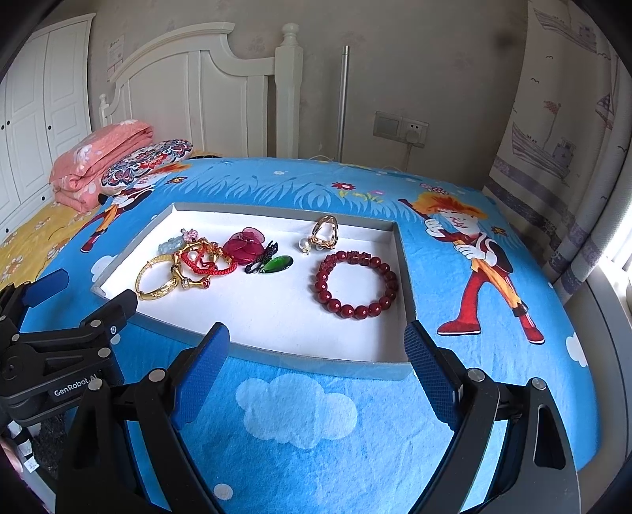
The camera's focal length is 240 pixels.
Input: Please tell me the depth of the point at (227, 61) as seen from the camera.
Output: Approximately 63.0 centimeters.
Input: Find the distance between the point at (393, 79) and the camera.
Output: Approximately 57.7 centimeters.
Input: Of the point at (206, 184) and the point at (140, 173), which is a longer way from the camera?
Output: The point at (140, 173).
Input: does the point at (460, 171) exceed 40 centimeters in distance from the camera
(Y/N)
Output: Y.
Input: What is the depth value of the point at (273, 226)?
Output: Approximately 28.1 centimeters.
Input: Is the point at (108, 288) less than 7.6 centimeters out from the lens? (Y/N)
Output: N.
